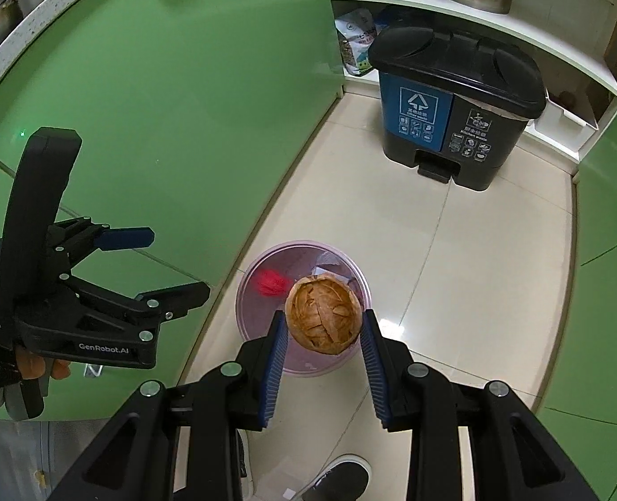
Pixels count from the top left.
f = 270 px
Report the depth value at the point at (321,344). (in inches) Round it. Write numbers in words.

four inches

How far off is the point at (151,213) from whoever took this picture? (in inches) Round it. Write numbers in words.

seventeen inches

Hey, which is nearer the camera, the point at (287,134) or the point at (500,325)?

the point at (500,325)

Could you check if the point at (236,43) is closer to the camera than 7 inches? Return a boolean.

false

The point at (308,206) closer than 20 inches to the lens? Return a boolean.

false

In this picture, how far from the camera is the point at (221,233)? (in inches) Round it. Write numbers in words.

twenty-five inches

